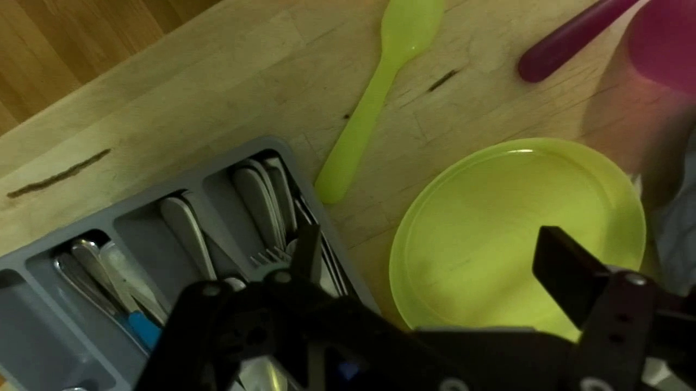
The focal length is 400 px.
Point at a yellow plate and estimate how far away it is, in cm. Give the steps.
Location: (505, 218)
Edges: (398, 227), (645, 245)
Apparent size = sqrt((645 - 398)^2 + (245 - 227)^2) = 248 px
True size ≈ 18.5 cm
Depth = focal length * true size / apparent size = 400 * 18.5 / 248 = 29.8 cm
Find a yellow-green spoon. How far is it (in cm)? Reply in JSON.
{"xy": [370, 117], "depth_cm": 26.6}
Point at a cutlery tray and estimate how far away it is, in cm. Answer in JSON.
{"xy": [149, 236], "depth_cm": 26.5}
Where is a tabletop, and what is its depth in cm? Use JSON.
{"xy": [244, 98], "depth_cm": 25.9}
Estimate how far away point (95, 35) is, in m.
1.069
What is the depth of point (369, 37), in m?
0.248
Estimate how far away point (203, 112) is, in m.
0.261
